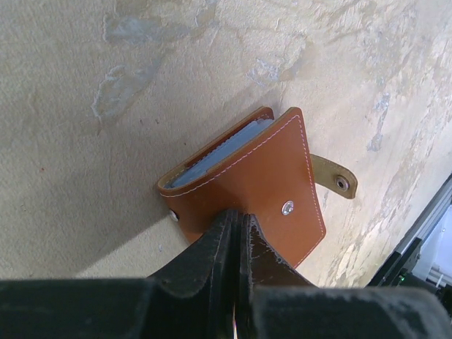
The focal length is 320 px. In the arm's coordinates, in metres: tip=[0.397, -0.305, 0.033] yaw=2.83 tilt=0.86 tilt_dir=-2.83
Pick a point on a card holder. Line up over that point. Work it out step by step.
Card holder: pixel (260, 183)
Spot straight below the gripper: (208, 199)
Gap right in the image ≈ 0.013 m
Gap up in the image ≈ 0.014 m
Image right, in the arm's axes = (cos(yaw), sin(yaw)) = (cos(2.83), sin(2.83)) = (-0.952, 0.307)
Image up, in the arm's axes = (-sin(yaw), cos(yaw)) = (-0.307, -0.952)
Move = gap right · image right + gap up · image up = 0.013 · (-0.952, 0.307) + 0.014 · (-0.307, -0.952) = (-0.017, -0.009) m
Goal = tip + move = (0.397, -0.305) + (-0.017, -0.009) = (0.380, -0.314) m
Length of the move = √((-0.017)² + (-0.009)²) = 0.019 m
Lined up before the move (within 0.02 m)? 0.019 < 0.02, so yes
